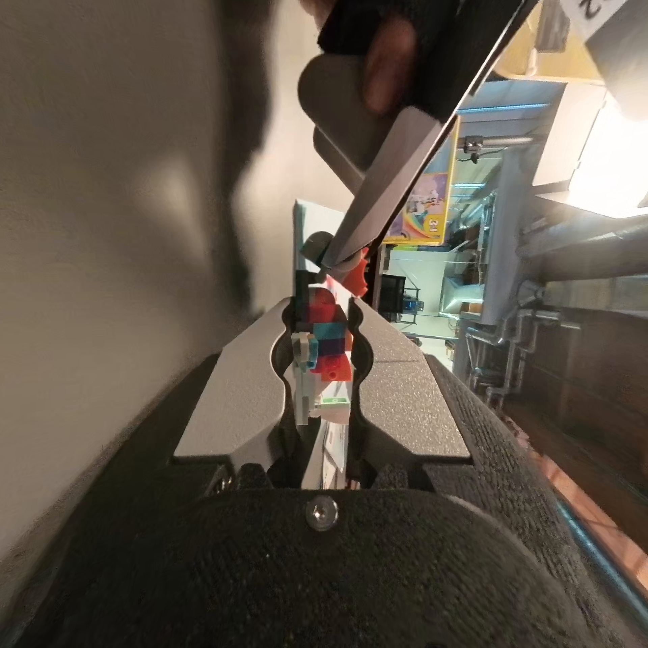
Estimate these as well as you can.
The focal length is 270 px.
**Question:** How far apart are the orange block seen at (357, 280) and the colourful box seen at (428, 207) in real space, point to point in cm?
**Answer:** 39.2 centimetres.

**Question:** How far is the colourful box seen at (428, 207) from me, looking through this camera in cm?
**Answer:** 44.7 centimetres.

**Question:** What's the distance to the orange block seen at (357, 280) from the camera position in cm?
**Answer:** 13.1 centimetres.

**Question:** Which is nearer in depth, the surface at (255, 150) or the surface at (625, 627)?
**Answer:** The surface at (255, 150).

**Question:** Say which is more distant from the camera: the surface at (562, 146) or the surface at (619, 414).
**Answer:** The surface at (619, 414).

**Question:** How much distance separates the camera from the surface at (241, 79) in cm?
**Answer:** 10.6 centimetres.

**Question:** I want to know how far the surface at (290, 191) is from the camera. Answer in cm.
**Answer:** 16.4 centimetres.

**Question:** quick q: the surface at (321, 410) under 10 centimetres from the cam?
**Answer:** No.

